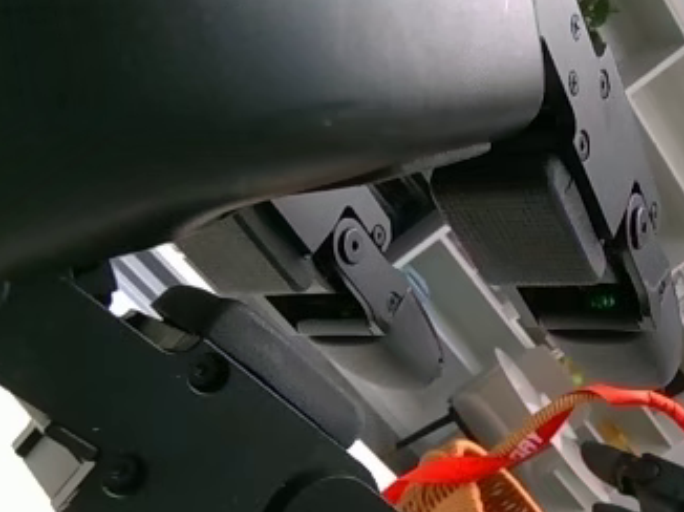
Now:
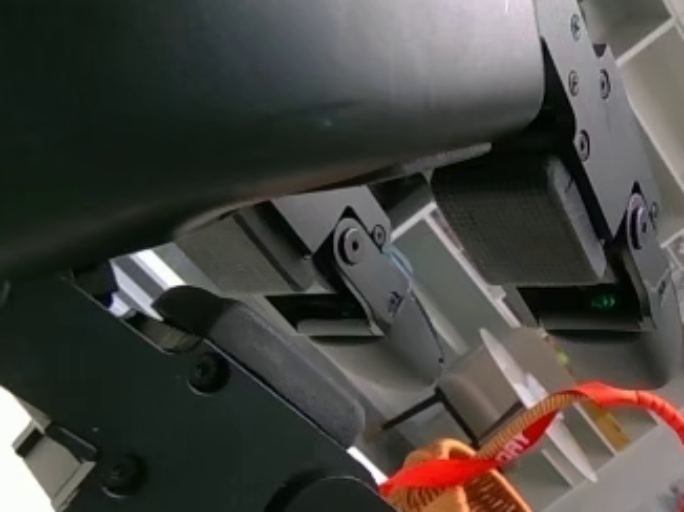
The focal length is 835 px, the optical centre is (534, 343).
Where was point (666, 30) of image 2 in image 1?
[681, 55]
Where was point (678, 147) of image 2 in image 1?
out of view
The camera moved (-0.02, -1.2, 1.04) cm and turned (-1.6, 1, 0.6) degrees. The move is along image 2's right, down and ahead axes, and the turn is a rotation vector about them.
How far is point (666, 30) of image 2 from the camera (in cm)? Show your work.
Match in image 1: (681, 55)
Lens distortion: small
Corrected for the turn = (681, 55) rotated by (1.6, -1, -0.6) degrees = (664, 28)
Disparity in x = 664 - 666 = -2 px, too small to triangulate
Depth by eye ≈ 356.2 cm
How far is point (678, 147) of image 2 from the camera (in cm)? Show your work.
Match in image 1: out of view, so can't triangulate
Depth by eye ≈ 398.4 cm
